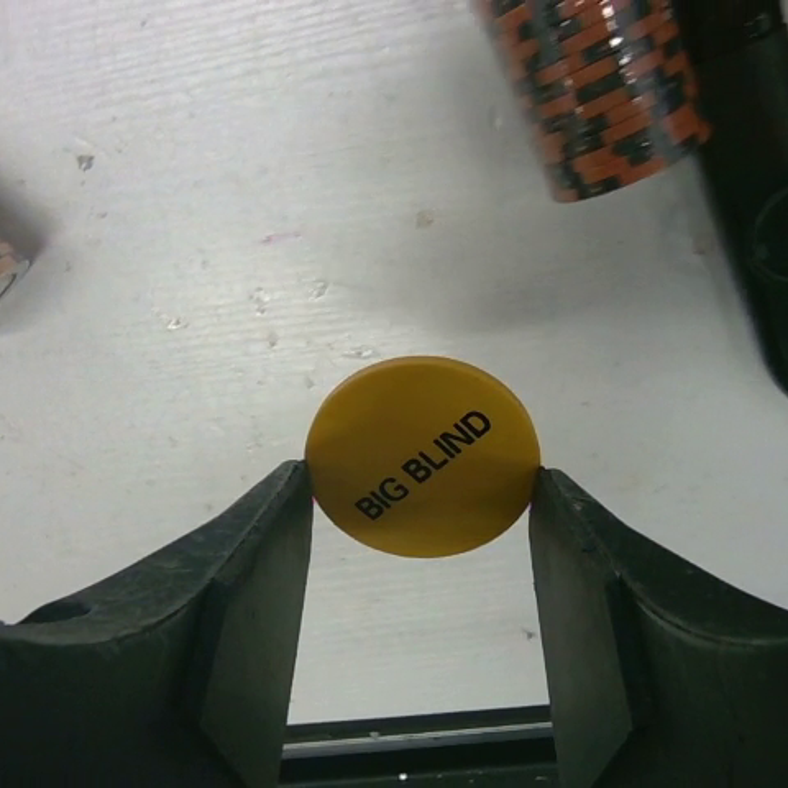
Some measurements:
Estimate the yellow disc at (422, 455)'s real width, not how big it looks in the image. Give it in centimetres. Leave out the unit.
4.7

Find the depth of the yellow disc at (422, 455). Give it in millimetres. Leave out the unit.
144

